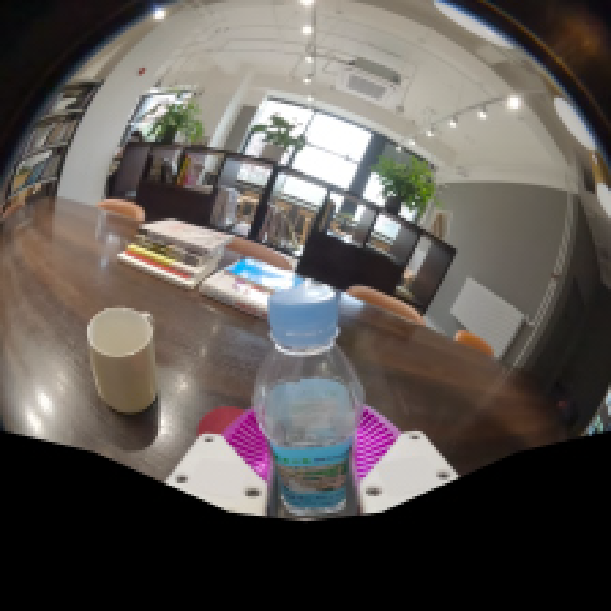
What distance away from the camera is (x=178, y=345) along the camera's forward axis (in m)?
0.330

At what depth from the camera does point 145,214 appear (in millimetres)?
1491

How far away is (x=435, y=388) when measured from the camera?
1.644 feet

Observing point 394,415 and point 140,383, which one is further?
point 394,415

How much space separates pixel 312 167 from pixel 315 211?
4.295 feet

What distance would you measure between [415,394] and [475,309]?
11.444 ft

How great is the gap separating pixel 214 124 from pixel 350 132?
3428 mm

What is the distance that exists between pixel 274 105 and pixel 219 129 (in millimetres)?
1680

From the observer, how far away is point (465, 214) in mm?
3851

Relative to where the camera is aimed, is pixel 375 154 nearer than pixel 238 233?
No

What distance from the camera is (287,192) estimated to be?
5169 mm

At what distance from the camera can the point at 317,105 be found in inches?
174.31

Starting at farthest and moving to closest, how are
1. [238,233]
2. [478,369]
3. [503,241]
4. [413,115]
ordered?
[413,115], [503,241], [238,233], [478,369]

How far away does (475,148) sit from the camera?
3.334 metres

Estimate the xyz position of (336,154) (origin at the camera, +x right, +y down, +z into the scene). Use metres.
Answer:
(0.779, -3.828, 5.158)

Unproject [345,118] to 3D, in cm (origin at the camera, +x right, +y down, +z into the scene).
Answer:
(100.9, -483.8, 471.1)

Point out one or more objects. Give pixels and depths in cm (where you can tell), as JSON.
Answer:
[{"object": "cream paper cup", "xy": [124, 358], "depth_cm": 16.7}, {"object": "dark wooden table", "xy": [437, 383], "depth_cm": 53.3}, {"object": "clear plastic water bottle", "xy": [306, 405]}]

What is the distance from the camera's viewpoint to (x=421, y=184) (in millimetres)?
1493
